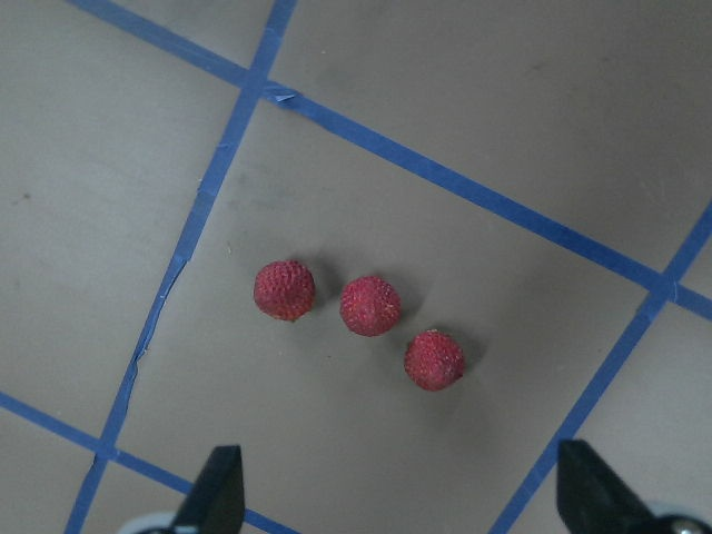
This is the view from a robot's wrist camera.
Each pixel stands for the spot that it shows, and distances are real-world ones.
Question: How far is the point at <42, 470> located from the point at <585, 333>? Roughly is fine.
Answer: 34 centimeters.

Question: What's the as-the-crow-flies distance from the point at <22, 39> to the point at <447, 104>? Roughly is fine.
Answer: 22 centimeters.

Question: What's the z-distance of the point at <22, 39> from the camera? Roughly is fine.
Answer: 27 centimeters.

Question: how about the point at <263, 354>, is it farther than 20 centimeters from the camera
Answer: Yes.

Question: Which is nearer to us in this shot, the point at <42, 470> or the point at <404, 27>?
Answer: The point at <404, 27>.

